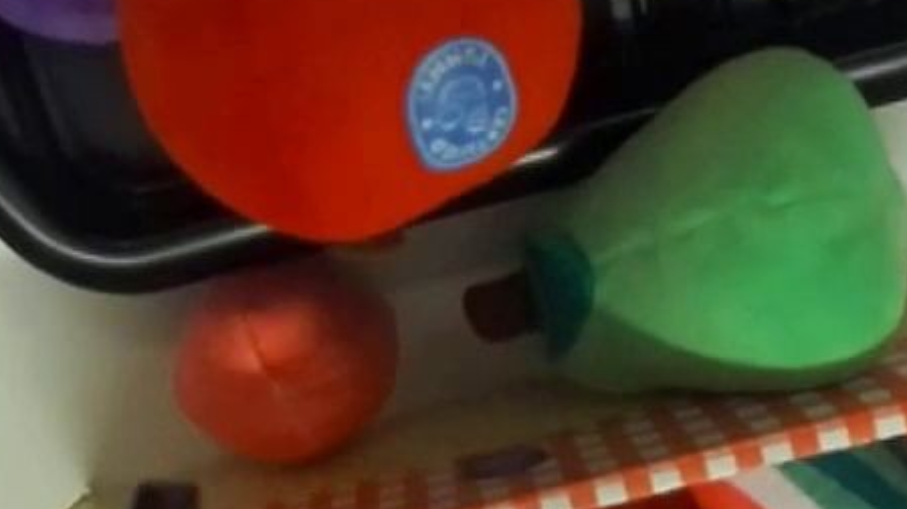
Suppose a person claims the large round red plush fruit seen at [320, 1] is farther from the lens than the small red rounded fruit seen at [285, 362]. Is that person right or wrong? -> wrong
Of the right or left border of the picture, which does the small red rounded fruit seen at [285, 362] sit nearer to? -> left
